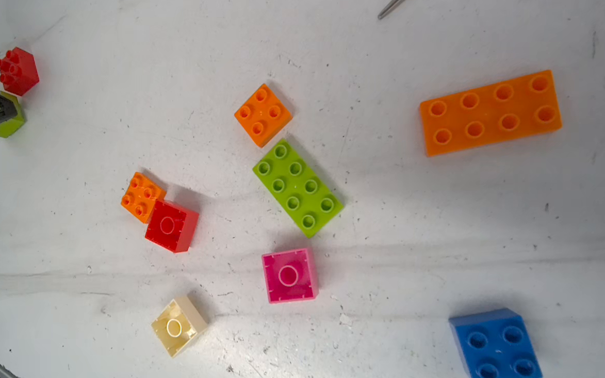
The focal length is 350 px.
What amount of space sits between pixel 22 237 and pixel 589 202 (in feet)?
1.494

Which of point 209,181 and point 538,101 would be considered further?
point 209,181

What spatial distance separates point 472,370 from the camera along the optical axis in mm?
213

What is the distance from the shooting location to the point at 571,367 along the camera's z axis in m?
0.224

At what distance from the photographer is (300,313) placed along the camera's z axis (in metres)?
0.252

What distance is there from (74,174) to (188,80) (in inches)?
5.75

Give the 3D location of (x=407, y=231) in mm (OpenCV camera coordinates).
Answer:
(64, 27, 246)

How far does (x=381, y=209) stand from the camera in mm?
250

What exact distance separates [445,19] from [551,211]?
0.125 m

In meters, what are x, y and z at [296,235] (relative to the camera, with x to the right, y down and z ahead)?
(-0.006, 0.033, 0.259)

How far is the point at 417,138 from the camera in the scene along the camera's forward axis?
25.2 centimetres

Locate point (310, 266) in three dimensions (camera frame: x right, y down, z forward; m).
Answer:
(0.003, 0.048, 0.232)

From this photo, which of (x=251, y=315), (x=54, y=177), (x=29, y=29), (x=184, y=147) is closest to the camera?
(x=251, y=315)

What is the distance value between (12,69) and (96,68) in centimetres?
9.6

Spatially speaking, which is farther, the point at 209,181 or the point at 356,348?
the point at 209,181

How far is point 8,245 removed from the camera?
1.026 ft

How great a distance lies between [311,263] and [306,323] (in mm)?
46

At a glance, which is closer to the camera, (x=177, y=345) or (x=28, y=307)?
(x=177, y=345)

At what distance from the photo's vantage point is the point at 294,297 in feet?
0.769

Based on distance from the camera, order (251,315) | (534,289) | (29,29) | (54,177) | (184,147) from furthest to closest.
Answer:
(29,29), (54,177), (184,147), (251,315), (534,289)

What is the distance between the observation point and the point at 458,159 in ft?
0.806

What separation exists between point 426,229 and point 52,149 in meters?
0.343

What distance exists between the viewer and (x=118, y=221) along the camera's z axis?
28.9 cm
